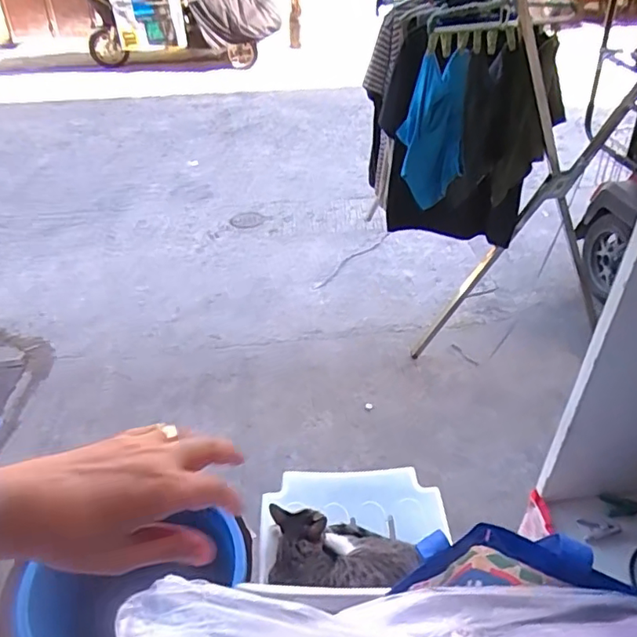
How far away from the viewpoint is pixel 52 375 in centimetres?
197.2

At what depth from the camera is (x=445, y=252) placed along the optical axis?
107.36 inches

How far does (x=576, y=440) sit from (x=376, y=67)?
153.6 centimetres

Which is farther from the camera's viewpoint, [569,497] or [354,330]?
[354,330]

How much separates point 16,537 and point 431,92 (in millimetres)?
1434

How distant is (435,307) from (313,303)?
1.730 ft

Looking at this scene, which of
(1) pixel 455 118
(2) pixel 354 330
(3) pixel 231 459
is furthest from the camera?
(2) pixel 354 330

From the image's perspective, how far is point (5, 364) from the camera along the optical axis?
2.04 meters

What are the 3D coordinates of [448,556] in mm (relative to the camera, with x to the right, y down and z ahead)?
(122, 224, 520)

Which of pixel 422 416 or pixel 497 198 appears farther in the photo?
pixel 422 416

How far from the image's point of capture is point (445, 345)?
2.17m

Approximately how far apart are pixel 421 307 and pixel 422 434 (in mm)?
716

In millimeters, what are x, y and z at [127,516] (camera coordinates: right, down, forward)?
(-108, 112, 312)

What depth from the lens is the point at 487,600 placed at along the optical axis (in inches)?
16.44

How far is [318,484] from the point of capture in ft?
3.82

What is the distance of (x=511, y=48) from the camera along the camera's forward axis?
4.680 ft

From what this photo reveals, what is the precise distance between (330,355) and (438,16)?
1.20 metres

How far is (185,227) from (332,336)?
1.10 meters

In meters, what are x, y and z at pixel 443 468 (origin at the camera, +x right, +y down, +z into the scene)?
(0.372, 0.447, 1.645)

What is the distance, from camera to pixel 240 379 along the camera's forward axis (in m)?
2.05

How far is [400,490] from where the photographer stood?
3.760 ft

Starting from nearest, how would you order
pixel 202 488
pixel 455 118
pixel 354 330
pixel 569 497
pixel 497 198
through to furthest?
pixel 202 488 → pixel 569 497 → pixel 455 118 → pixel 497 198 → pixel 354 330
